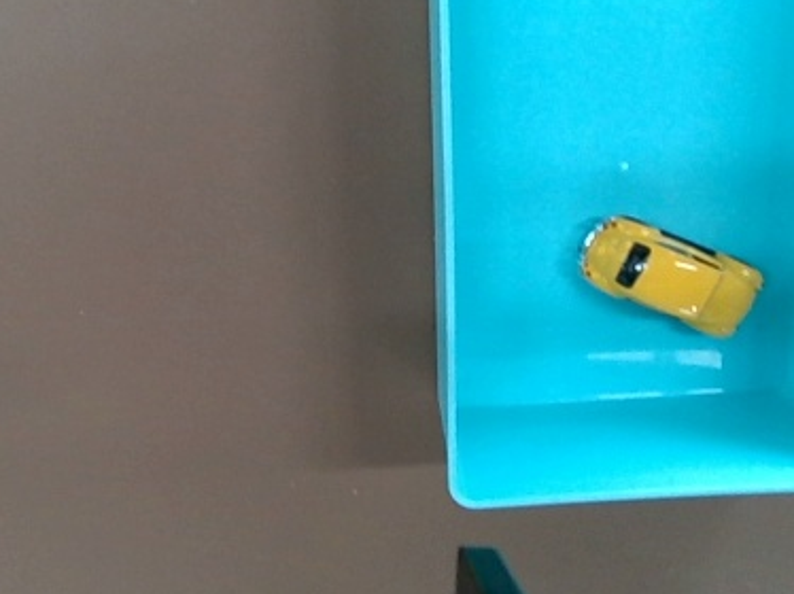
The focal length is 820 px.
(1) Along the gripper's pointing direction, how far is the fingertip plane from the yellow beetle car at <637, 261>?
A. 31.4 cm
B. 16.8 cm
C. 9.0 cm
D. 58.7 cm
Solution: A
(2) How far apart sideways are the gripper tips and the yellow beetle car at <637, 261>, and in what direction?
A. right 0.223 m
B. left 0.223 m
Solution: A
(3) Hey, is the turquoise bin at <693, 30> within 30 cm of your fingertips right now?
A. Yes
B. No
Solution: B
